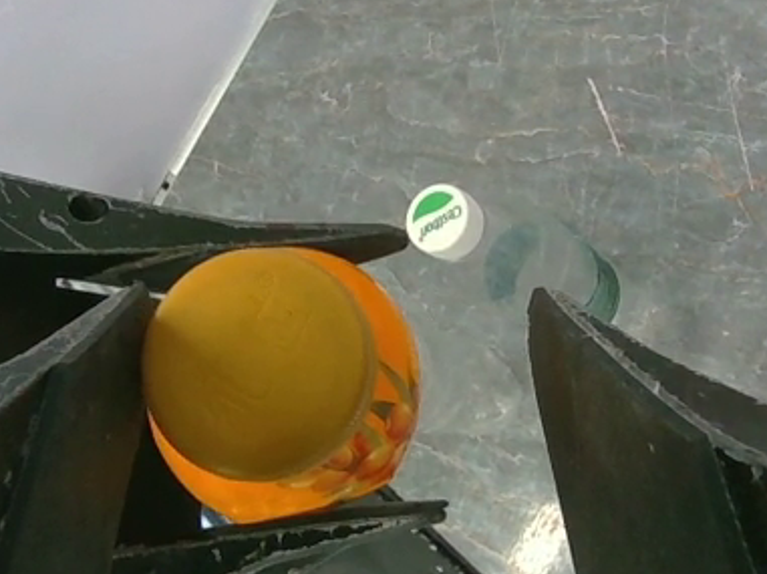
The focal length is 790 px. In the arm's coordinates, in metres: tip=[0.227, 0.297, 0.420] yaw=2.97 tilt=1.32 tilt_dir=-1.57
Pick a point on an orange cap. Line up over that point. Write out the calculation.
Orange cap: pixel (258, 355)
Spot straight below the gripper: (340, 304)
Error right in the image: about -0.005 m
Error up in the image: about -0.012 m
Image right, in the arm's axes = (cos(yaw), sin(yaw)) = (cos(2.97), sin(2.97)) = (-0.985, 0.171)
Image up, in the arm's axes = (-sin(yaw), cos(yaw)) = (-0.171, -0.985)
Move = error right * image right + error up * image up = -0.005 * (-0.985, 0.171) + (-0.012) * (-0.171, -0.985) = (0.007, 0.011) m
Goal = tip + move = (0.227, 0.297) + (0.007, 0.011) = (0.234, 0.308) m
Distance to move = sqrt(0.007^2 + 0.011^2) = 0.013 m
Lined up to begin with (within 0.02 m)? 0.013 < 0.02, so yes
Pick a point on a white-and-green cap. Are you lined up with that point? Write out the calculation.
White-and-green cap: pixel (441, 222)
Spot straight below the gripper: (340, 304)
Error right in the image: about -0.065 m (measured in the arm's xy plane; from this camera angle, the point appears right of the landing spot)
Error up in the image: about 0.085 m
Image right, in the arm's axes = (cos(yaw), sin(yaw)) = (cos(2.97), sin(2.97)) = (-0.985, 0.171)
Image up, in the arm's axes = (-sin(yaw), cos(yaw)) = (-0.171, -0.985)
Move = error right * image right + error up * image up = -0.065 * (-0.985, 0.171) + 0.085 * (-0.171, -0.985) = (0.049, -0.095) m
Goal = tip + move = (0.227, 0.297) + (0.049, -0.095) = (0.276, 0.202) m
Distance to move = sqrt(0.049^2 + (-0.095)^2) = 0.107 m
Lined up (within 0.02 m)? 0.107 >= 0.02, so no
